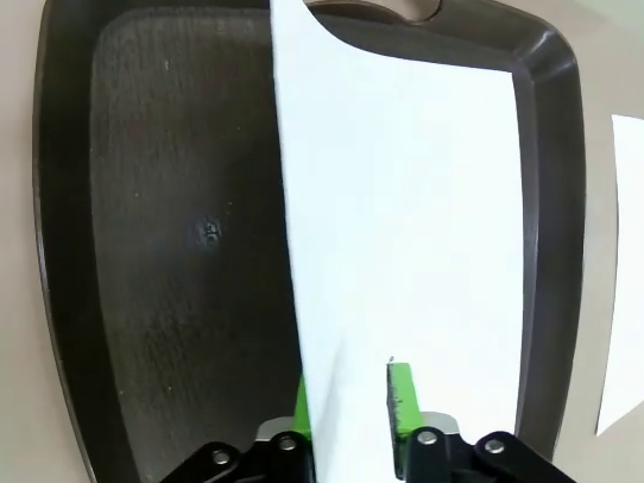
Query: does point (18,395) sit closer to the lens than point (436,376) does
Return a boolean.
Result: true
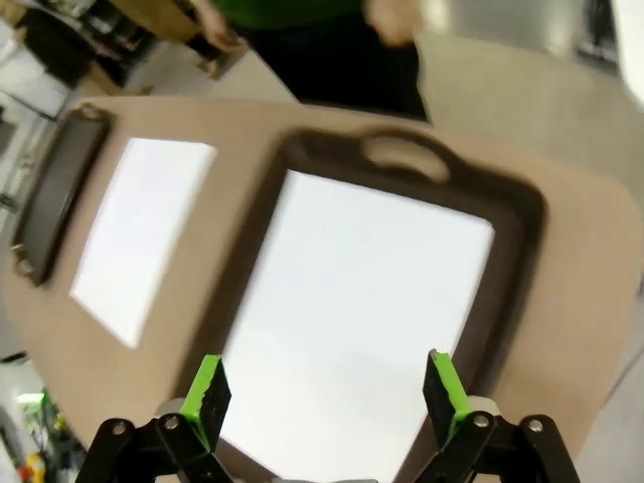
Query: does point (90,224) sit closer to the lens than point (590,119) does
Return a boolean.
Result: true
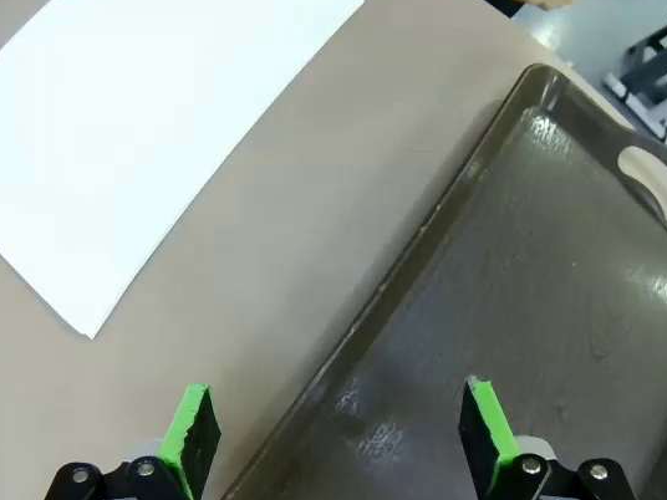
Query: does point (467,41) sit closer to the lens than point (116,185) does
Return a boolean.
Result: false
